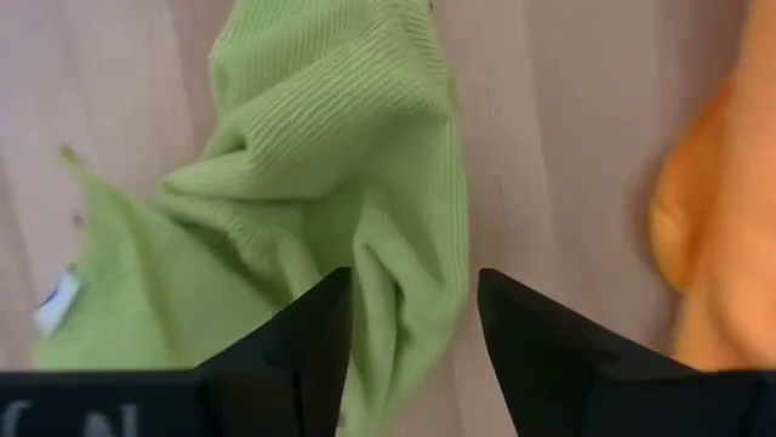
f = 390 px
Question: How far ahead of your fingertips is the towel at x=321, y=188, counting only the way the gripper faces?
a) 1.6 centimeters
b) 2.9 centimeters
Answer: b

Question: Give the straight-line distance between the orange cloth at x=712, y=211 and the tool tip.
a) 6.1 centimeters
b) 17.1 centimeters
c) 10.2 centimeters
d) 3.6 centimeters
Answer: c

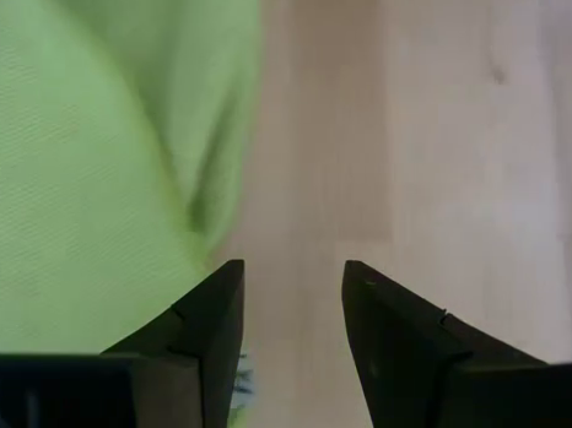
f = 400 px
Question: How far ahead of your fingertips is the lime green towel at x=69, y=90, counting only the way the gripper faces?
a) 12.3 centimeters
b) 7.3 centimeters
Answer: b

